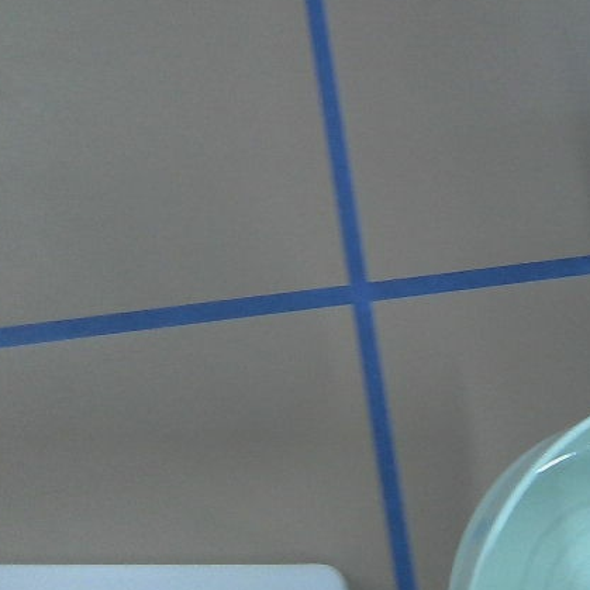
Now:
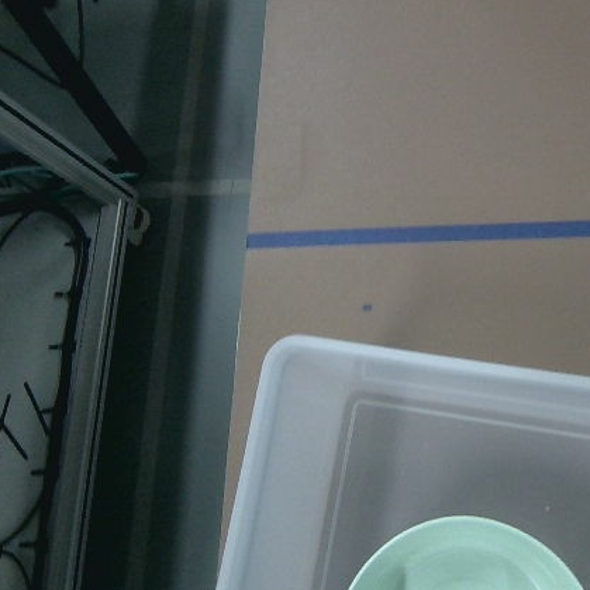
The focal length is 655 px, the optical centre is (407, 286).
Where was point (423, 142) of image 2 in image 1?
out of view
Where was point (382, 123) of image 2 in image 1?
out of view
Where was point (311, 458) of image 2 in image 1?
out of view
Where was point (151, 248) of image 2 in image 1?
out of view
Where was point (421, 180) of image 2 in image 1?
out of view
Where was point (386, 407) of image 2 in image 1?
out of view
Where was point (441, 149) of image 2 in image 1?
out of view
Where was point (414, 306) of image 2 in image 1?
out of view
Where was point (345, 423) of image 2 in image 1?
out of view
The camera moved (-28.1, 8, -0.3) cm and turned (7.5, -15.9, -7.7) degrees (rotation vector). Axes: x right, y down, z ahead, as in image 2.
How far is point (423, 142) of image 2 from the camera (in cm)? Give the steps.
Match in image 1: out of view, so can't triangulate
Depth by eye: about 39.0 cm
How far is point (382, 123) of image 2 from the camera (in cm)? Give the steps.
Match in image 1: out of view, so can't triangulate
Depth by eye: about 39.8 cm
